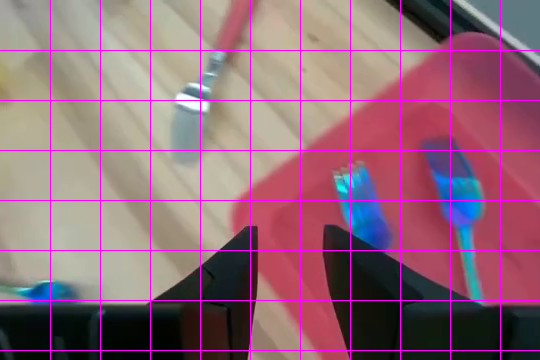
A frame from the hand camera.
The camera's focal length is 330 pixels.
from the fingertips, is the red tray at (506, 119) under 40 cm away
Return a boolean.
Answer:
True
